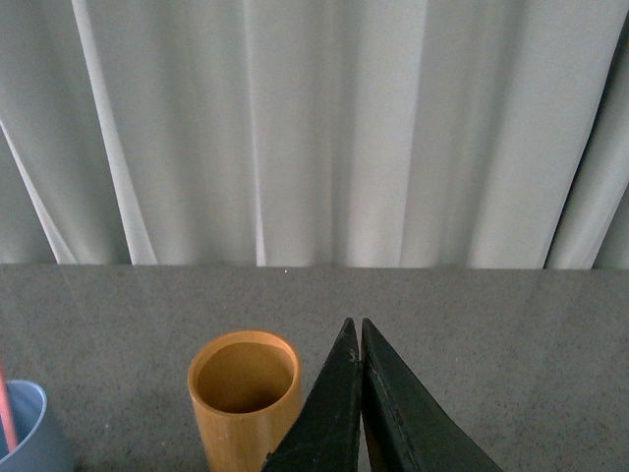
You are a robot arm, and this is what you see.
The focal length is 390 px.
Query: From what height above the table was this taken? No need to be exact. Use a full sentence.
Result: The camera is 36 cm above the table.
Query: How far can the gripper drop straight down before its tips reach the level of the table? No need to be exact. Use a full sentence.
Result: The tool tip's height over the table is 29 cm.
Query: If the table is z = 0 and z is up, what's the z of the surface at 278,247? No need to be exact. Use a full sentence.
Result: The surface at 278,247 is 3 cm above the table.
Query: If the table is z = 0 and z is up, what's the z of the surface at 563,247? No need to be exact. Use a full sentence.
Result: The surface at 563,247 is 4 cm above the table.
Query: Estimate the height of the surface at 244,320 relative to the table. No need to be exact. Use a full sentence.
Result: Relative to the table, the height of the surface at 244,320 is 0 cm.
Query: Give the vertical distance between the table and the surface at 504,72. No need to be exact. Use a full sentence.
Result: Measured up from the table, the surface at 504,72 is at 28 cm.
